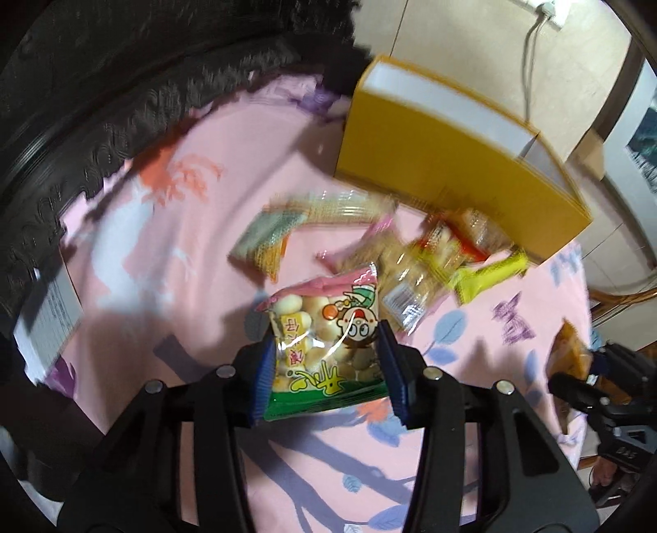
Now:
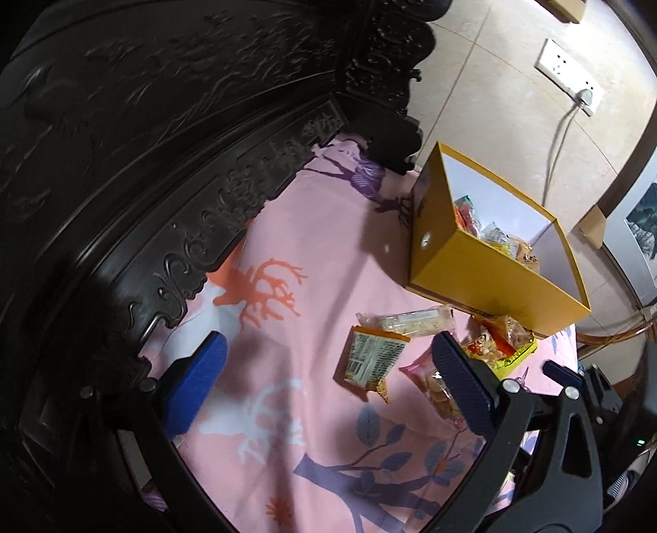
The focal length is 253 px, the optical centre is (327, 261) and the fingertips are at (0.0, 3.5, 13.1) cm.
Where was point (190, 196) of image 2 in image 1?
[122, 105]
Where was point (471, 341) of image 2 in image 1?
[421, 237]
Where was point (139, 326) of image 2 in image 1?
[63, 198]
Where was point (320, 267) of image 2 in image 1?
[242, 164]
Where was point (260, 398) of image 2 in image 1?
[143, 270]
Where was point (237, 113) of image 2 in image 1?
[168, 47]
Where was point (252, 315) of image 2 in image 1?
[162, 198]
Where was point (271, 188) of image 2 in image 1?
[198, 99]
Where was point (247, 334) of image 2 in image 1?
[155, 215]
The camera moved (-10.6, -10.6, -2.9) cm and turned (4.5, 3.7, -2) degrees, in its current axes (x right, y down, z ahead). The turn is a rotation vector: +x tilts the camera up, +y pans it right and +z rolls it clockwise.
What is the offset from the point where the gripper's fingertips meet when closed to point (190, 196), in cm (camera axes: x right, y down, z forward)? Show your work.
In image 1: (122, 105)
Lens distortion: too large to triangulate
Depth by eye ≈ 18.7 cm
Right of the camera ≈ -11.6 cm
Down from the camera ≈ -5.5 cm
From the fingertips = (right, down, depth) - fingertips = (-11.6, -5.5, 18.7) - (0.0, 3.5, 13.1) = (-11.6, -9.0, 5.6) cm
Between the fingers? no
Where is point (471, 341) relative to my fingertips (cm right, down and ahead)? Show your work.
In image 1: (421, 237)
Lens distortion: too large to triangulate
Depth by eye ≈ 28.1 cm
Right of the camera ≈ 18.9 cm
Down from the camera ≈ 10.6 cm
From the fingertips = (right, down, depth) - fingertips = (18.9, 10.6, 28.1) - (0.0, 3.5, 13.1) = (18.9, 7.1, 15.0) cm
Between the fingers? no
